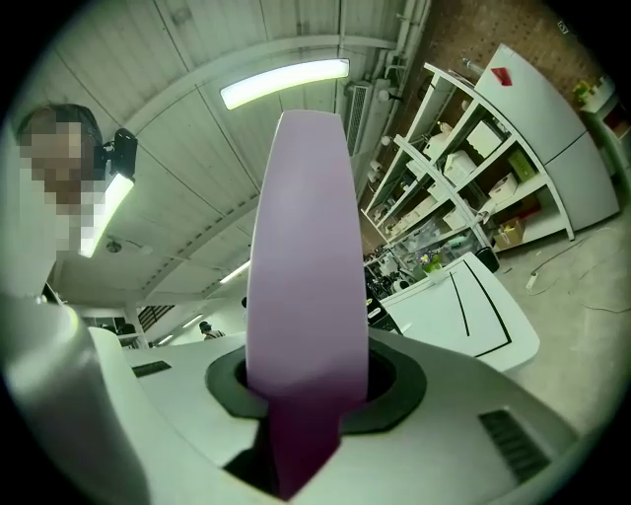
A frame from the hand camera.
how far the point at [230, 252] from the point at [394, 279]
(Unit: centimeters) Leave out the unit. 385
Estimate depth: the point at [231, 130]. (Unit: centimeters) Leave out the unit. 130
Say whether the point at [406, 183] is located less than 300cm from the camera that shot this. Yes.
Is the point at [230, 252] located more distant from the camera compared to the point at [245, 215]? Yes.
